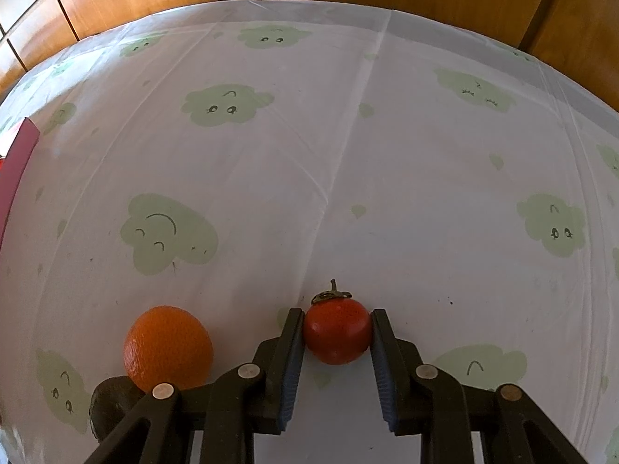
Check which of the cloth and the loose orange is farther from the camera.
the cloth
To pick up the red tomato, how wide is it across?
3.0 cm
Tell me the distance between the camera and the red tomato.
10.6 cm
